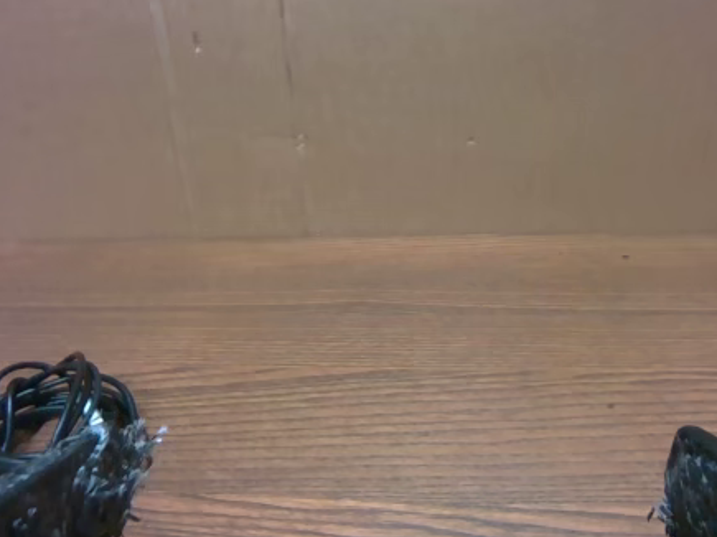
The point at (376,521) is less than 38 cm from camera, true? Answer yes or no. yes
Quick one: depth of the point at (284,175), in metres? 0.635 m
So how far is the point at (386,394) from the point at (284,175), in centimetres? 33.5 cm
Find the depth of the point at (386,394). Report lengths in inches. 15.3 in
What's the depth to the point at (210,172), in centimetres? 64.9 cm
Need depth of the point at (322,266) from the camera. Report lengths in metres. 0.587 m
